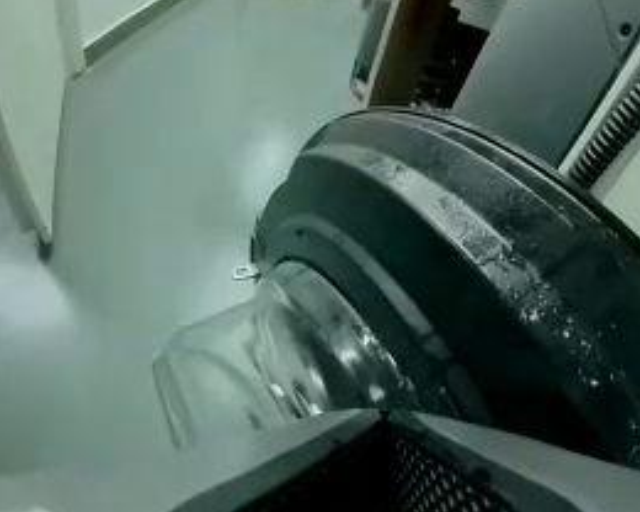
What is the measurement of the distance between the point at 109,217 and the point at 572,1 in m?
1.054

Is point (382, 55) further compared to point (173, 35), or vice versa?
point (173, 35)

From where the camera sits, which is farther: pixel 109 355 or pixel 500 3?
pixel 500 3

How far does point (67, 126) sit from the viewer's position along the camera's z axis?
43.64 inches

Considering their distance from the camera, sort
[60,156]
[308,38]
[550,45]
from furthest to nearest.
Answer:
[308,38], [60,156], [550,45]

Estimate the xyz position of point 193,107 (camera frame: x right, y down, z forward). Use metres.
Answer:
(-0.477, -0.534, 1.300)

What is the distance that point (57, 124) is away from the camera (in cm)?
107.2

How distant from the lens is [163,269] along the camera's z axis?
0.871 meters

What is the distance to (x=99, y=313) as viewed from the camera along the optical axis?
30.36 inches

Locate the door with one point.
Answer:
(537, 306)

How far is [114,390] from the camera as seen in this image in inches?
26.92

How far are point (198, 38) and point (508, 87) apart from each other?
1746 millimetres

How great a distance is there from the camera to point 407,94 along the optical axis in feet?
3.822

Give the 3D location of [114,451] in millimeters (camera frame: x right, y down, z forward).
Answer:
(-379, 351, 616)

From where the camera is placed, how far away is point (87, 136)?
109.8 cm

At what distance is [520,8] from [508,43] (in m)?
0.052

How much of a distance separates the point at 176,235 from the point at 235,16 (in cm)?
168.9

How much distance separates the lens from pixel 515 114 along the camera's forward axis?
411mm
